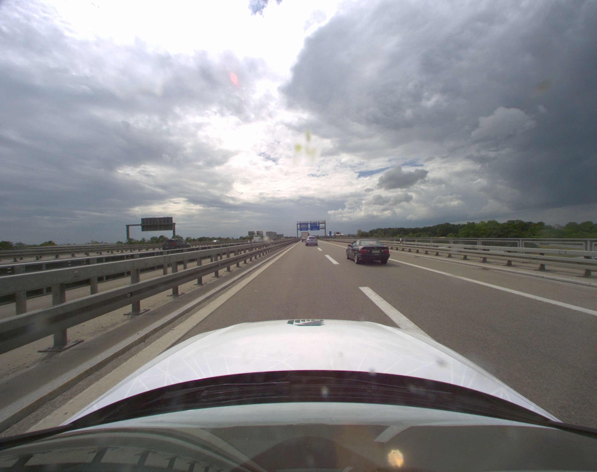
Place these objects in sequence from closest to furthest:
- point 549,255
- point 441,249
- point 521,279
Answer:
point 521,279 < point 549,255 < point 441,249

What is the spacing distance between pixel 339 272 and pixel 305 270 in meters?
1.50

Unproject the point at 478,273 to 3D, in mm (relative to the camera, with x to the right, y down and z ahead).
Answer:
(6623, 1454, 8436)

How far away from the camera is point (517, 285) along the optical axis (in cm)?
645

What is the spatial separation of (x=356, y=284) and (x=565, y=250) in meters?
7.36

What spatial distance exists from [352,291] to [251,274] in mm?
4589

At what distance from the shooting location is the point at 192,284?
6.89m

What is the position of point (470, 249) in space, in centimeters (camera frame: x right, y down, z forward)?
(878, 75, 1165)

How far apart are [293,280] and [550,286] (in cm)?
746

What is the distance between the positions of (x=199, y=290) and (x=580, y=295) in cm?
954

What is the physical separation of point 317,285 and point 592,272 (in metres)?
9.21

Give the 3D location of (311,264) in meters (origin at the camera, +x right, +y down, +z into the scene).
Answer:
(0.46, 1.56, 11.93)

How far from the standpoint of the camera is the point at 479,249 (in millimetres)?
11060

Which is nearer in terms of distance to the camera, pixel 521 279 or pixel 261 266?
pixel 521 279

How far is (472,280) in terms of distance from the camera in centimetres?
727

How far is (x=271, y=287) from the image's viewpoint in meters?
6.71

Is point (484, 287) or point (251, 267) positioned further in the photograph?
point (251, 267)

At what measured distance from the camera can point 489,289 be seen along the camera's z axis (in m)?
6.00

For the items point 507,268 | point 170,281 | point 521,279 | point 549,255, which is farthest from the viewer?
point 507,268

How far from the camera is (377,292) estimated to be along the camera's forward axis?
5877 millimetres

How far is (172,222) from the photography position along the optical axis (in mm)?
68985

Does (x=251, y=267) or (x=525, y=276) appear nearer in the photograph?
(x=525, y=276)

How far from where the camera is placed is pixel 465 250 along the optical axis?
12080mm
